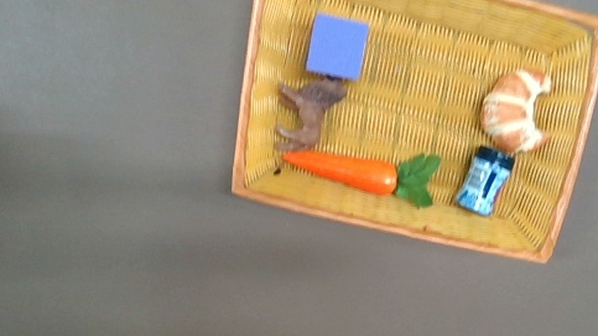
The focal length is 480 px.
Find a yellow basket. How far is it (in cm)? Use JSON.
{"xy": [443, 36], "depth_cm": 58.0}
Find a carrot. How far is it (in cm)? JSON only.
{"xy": [375, 176], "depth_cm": 58.3}
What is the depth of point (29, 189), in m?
0.61
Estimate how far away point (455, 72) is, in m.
0.59
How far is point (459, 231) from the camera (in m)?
0.58
